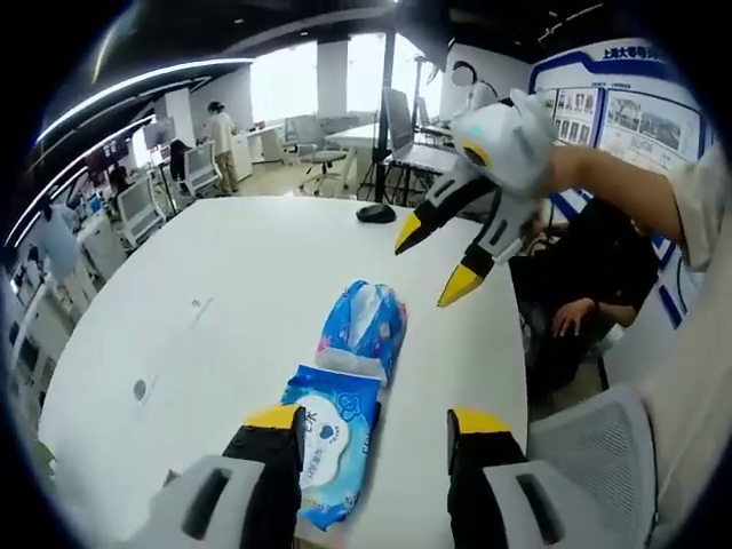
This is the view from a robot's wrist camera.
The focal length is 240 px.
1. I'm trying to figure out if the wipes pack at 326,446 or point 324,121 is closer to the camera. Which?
The wipes pack at 326,446
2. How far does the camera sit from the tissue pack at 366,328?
0.285 meters
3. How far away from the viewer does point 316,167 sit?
3.037 meters
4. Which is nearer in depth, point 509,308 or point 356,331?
Point 356,331
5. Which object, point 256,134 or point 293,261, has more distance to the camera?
Point 256,134
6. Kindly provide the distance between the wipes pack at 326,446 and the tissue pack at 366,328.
0.143 meters
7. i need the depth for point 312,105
2.988 meters
